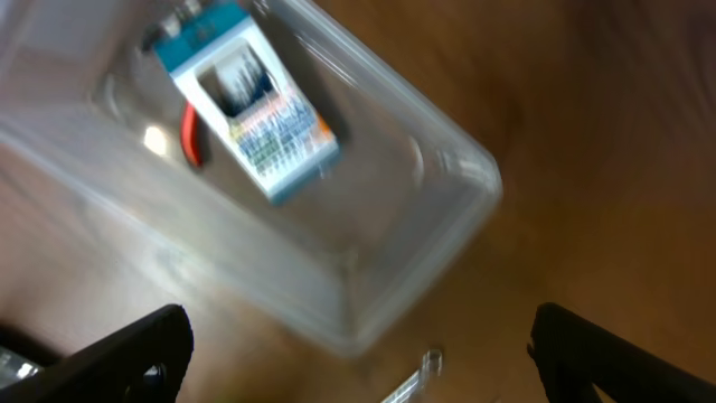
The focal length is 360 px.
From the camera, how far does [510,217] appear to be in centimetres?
37.0

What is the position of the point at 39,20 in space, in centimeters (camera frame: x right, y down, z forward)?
(-19.3, -11.0, 22.1)

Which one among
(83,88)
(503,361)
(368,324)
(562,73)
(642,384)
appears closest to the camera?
(642,384)

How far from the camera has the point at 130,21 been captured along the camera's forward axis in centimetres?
30.2

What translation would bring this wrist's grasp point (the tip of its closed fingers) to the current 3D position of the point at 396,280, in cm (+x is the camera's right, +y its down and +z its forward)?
(3.5, 3.2, 20.7)

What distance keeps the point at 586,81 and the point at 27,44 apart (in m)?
0.441

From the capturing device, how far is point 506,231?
374 millimetres

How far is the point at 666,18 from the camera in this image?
1.087 feet

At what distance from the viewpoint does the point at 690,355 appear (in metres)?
0.431

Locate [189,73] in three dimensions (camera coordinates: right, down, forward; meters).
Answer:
(-0.124, -0.095, 0.271)

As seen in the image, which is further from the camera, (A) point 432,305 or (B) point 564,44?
(A) point 432,305

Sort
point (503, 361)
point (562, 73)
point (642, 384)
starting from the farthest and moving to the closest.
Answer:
point (503, 361) → point (562, 73) → point (642, 384)

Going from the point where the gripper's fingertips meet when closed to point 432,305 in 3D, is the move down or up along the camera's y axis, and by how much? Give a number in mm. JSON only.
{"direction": "down", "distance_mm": 78}

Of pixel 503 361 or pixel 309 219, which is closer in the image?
pixel 309 219

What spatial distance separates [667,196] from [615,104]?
0.119 m

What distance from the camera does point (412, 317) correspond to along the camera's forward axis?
1.284 feet

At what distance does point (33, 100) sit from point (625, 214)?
1.787 ft

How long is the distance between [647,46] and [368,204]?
300 millimetres

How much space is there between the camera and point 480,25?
0.322 m

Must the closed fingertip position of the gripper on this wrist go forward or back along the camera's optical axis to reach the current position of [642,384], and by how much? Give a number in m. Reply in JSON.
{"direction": "back", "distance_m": 0.035}

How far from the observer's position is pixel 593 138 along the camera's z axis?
0.356 metres

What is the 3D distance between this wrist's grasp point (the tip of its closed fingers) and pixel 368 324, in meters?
0.207

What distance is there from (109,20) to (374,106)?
23.0 centimetres

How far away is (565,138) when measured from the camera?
0.354 metres

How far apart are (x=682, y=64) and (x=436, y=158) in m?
0.250

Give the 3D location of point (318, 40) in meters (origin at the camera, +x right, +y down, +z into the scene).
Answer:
(-0.032, -0.138, 0.314)

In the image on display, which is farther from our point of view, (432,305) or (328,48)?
(432,305)
